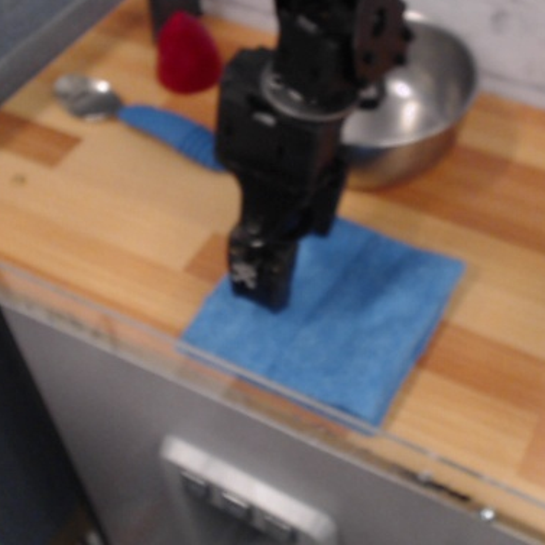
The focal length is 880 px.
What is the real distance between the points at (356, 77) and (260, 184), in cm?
6.8
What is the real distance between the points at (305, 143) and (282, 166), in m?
0.019
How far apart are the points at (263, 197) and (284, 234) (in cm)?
2.8
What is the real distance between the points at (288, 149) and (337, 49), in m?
0.056
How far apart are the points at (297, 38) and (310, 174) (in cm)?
6.3
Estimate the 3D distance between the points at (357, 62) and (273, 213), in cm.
7.5
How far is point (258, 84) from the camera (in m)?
0.356
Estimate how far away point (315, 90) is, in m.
0.344
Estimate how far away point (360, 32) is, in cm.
31.9
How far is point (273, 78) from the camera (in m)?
0.357
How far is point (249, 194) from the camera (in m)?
0.372
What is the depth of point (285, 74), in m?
0.352
